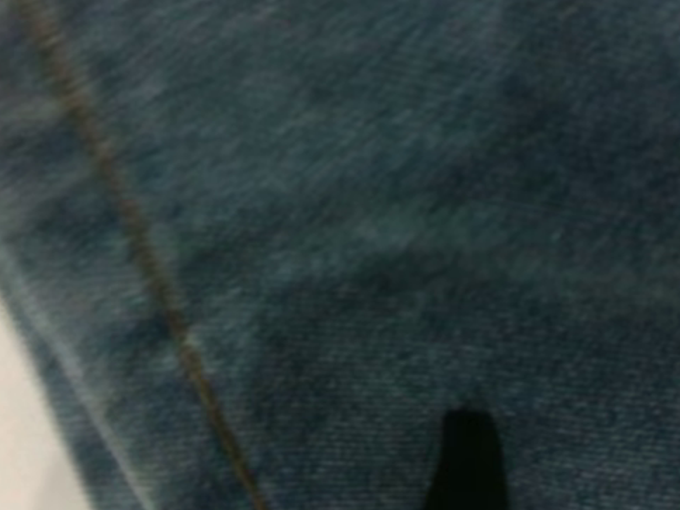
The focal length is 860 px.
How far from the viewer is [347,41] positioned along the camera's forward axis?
136 mm

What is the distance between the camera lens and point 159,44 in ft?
0.459

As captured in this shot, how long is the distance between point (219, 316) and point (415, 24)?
0.055 m

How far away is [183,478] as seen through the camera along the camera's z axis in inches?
5.35

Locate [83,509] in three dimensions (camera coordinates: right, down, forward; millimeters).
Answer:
(-42, 42, 145)

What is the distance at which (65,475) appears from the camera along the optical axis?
0.145 meters

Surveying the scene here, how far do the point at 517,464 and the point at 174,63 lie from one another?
0.269ft

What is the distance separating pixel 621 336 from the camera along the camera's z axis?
124 mm

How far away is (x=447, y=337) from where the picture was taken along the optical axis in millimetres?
129

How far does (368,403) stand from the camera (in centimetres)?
13.1

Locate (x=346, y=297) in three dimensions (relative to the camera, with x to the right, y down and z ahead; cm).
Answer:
(0.1, 0.7, 13.2)

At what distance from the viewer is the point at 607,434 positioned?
124mm

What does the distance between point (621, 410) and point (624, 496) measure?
0.041 feet

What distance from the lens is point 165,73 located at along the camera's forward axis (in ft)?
0.462

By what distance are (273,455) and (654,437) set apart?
57 mm

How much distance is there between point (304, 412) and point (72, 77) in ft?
0.216

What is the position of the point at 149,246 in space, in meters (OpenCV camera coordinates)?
(-0.031, -0.001, 0.142)
